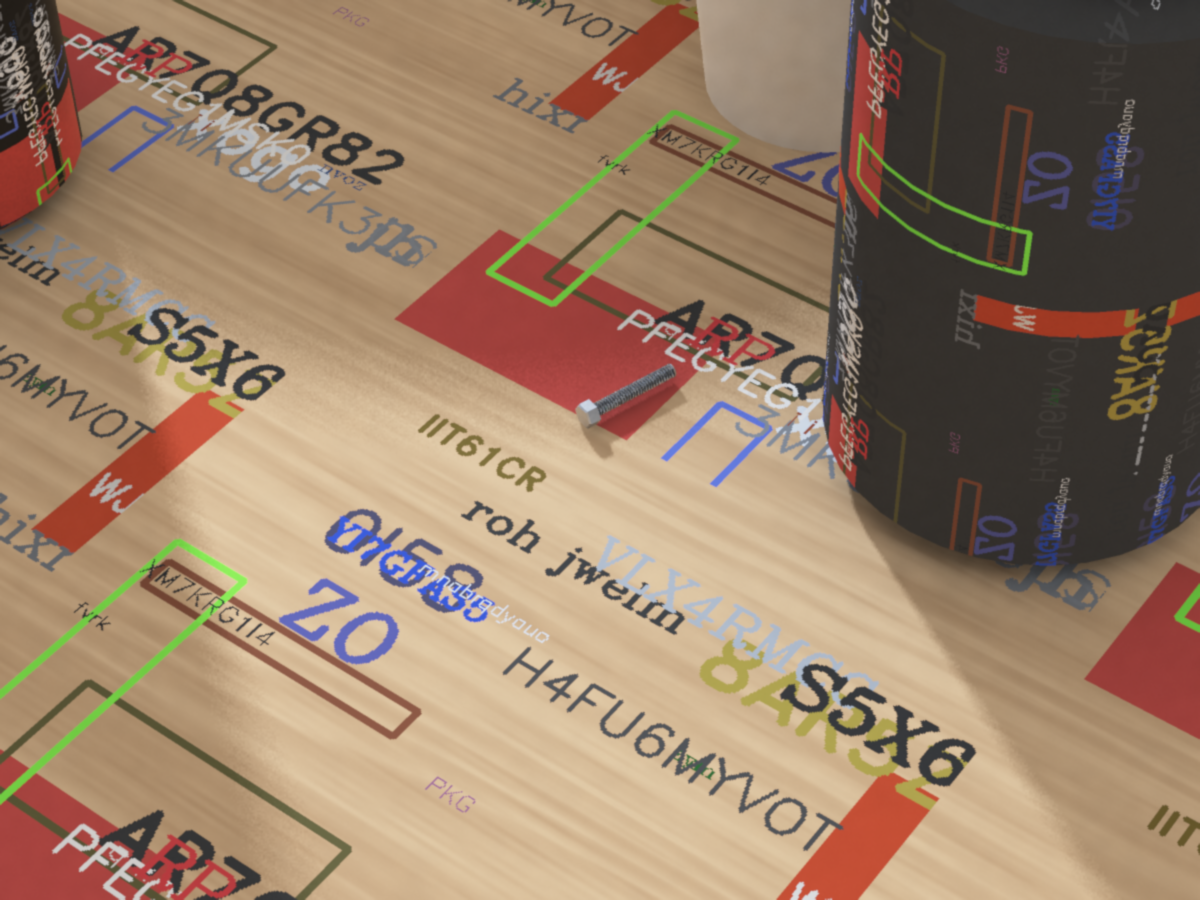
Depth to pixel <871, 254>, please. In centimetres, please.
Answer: approx. 44.5 centimetres
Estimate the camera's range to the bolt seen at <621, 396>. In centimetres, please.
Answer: approx. 50.7 centimetres
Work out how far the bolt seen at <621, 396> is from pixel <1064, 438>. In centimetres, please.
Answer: approx. 9.8 centimetres
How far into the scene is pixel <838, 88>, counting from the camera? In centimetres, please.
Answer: approx. 55.0 centimetres
